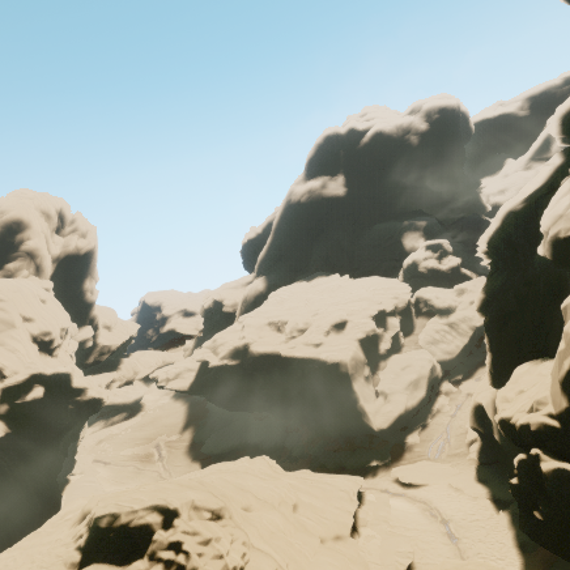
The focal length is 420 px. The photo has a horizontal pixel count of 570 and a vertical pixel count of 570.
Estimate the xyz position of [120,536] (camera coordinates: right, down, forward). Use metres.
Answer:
(-6.92, 10.74, 17.89)

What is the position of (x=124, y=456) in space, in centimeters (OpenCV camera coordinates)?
(-2708, 2945, 7205)

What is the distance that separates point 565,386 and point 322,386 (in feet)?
102

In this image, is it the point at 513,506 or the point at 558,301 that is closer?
the point at 558,301

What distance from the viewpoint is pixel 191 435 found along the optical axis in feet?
240

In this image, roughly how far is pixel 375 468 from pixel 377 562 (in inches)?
561

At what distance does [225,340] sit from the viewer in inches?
2205

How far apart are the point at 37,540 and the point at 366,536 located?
21376 mm

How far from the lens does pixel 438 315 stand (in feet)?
172

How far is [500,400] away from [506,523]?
39.6 feet

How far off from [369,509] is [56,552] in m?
20.7

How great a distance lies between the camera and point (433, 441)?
38.7 m

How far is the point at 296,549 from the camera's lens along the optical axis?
22488mm

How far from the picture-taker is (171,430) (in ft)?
250

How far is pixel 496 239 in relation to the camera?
1092 inches

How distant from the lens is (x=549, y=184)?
81.7ft

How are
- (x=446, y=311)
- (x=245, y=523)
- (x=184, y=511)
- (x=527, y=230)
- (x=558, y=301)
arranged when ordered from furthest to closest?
(x=446, y=311), (x=527, y=230), (x=558, y=301), (x=245, y=523), (x=184, y=511)

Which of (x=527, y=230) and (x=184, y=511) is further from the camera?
(x=527, y=230)

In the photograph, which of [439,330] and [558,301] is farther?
[439,330]

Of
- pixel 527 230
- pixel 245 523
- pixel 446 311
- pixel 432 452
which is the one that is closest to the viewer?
pixel 245 523

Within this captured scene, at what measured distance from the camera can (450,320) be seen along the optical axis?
50749 millimetres

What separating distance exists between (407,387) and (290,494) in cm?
2133

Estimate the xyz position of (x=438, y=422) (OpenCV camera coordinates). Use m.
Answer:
(15.39, 13.78, 40.64)
